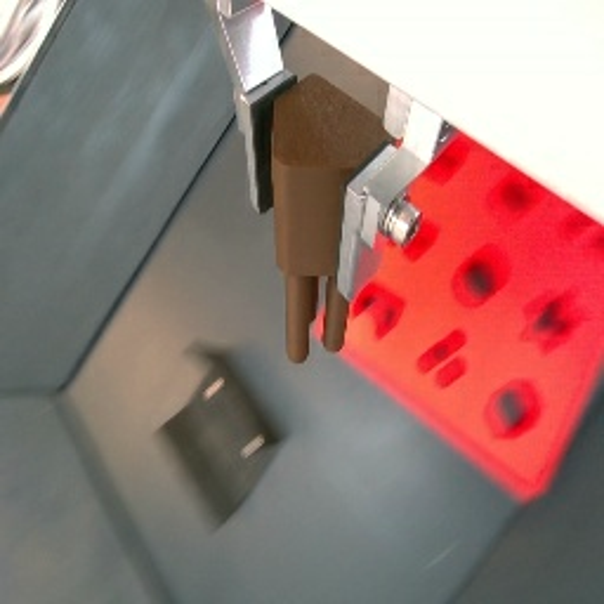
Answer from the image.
**What's the depth to pixel <555, 411> in centimetres? No need to be exact.**
32 centimetres

**Find the distance between pixel <447, 338> and the camera. Report lengths in centimetres. No need to be exact.**
36 centimetres

**How far off is pixel <305, 102> from whoever took this picture in centimetres? No need to be exact.**
13 centimetres

**Pixel <444, 562> is how far from pixel <272, 536> in centimetres? No need to be exact.**
19 centimetres

**What's the distance from my viewpoint to pixel <272, 536> in centimetres? No need to be exact.**
43 centimetres

